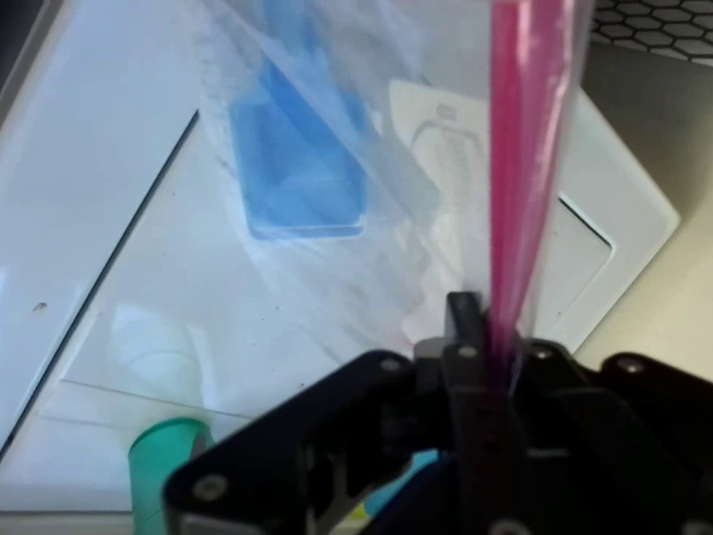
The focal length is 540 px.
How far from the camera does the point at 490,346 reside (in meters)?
0.135

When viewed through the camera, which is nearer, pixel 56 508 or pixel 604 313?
pixel 56 508

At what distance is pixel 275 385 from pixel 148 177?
22.1cm

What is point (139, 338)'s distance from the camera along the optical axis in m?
0.388

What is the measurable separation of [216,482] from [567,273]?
60.9 cm

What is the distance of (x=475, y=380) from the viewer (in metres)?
0.113

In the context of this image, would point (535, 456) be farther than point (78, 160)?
No

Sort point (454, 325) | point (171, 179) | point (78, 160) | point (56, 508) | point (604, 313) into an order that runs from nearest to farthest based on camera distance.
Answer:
point (454, 325) → point (78, 160) → point (171, 179) → point (56, 508) → point (604, 313)

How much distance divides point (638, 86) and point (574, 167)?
0.402m

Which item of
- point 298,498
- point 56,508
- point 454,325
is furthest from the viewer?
point 56,508

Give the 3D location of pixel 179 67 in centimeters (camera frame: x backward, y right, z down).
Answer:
(-30.9, -9.9, -11.2)

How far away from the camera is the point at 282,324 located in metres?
0.445

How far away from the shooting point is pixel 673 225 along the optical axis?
2.249ft

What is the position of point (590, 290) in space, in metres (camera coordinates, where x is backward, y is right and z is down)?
(-0.676, 0.293, 0.029)

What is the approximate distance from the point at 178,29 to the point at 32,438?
29.7cm

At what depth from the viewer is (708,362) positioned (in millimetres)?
684

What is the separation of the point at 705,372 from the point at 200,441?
62.0cm

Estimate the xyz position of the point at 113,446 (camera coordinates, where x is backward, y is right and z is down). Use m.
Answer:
(-0.426, -0.188, 0.138)

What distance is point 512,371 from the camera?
12.4cm

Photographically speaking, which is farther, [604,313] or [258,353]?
[604,313]

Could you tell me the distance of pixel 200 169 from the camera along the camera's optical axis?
1.133 ft

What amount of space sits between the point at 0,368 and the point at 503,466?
1.204 feet

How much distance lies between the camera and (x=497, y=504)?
72 mm
